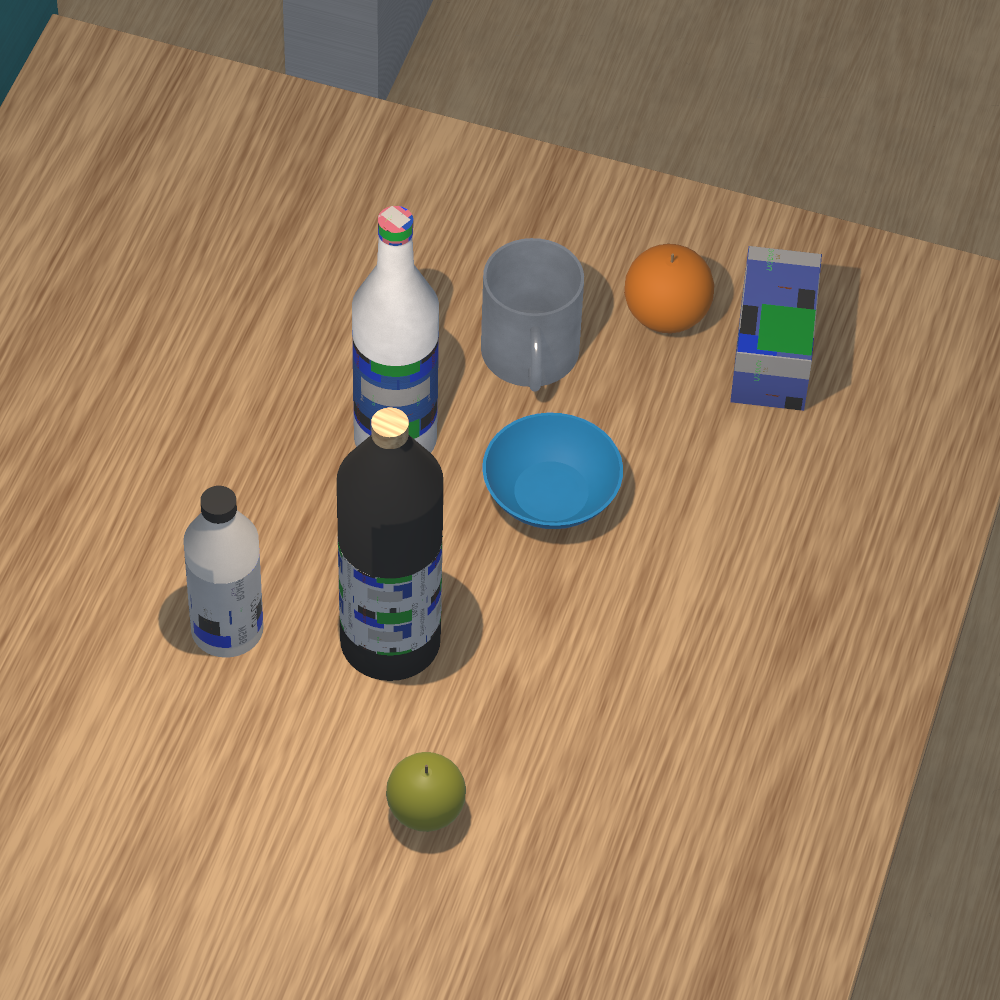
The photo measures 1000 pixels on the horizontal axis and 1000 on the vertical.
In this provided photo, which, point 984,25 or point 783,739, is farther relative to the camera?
point 984,25

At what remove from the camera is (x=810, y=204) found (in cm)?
437.8

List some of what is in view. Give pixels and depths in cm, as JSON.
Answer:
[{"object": "mug", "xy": [531, 312], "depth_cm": 324.3}]

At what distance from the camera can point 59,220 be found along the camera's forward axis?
129.95 inches

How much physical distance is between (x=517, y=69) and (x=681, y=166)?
26.5 cm

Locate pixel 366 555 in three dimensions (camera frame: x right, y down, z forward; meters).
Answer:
(-0.110, 0.046, 2.856)

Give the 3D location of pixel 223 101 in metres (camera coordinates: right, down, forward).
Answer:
(-0.271, -0.391, 3.396)

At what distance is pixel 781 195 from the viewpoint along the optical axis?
438.6 cm

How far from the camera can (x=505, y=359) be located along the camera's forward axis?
3.174 metres

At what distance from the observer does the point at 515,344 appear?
315.0 centimetres

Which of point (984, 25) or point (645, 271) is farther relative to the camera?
point (984, 25)

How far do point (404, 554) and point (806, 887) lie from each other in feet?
1.434

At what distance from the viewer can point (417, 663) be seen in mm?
2992

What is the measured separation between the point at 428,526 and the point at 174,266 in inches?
21.79

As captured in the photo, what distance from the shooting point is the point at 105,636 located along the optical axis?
3021mm

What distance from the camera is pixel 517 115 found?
175.41 inches

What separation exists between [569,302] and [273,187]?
0.371 m
